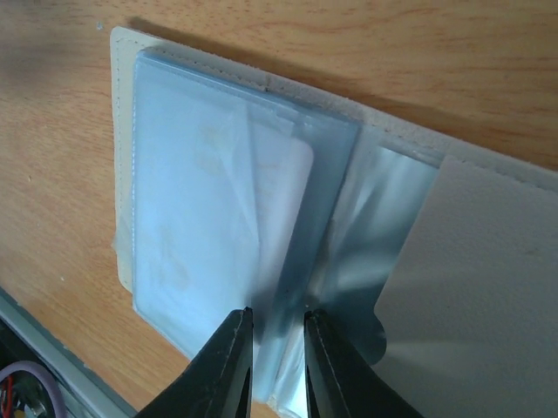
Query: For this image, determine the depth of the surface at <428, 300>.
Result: 7.0 cm
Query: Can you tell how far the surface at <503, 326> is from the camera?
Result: 6.4 cm
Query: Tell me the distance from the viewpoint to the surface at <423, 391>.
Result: 7.8 cm
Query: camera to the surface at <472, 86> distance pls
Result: 6.0 cm
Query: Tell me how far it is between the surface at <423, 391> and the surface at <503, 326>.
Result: 2.6 cm
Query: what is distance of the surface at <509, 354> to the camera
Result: 6.5 cm
